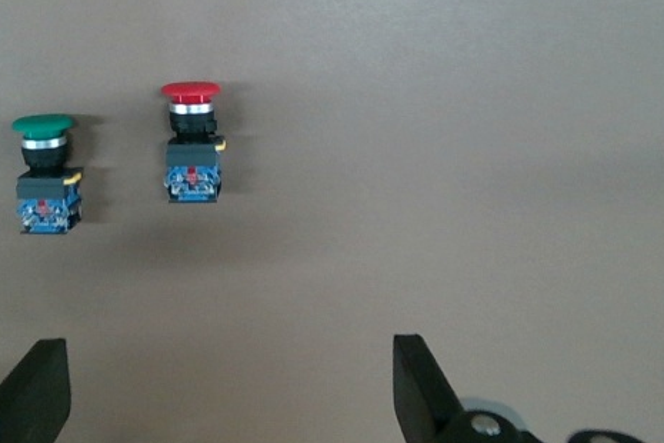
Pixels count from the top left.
Input: Which horizontal and vertical shift centers the end effector on the red cap? Round it.
Output: Move the gripper 4 centimetres left and 7 centimetres up.
Input: Which horizontal and vertical shift centers the end effector on the green-capped button? Round it.
Output: Move the gripper 13 centimetres left and 5 centimetres up.
Input: Along the line the hand is pointing, how far ahead of the fingertips does the green-capped button lie? Round it.
Output: 20 centimetres ahead.
Input: Tell me whether the jaws would still fall short of the red cap once pushed 30 centimetres along their axis.
Output: No.
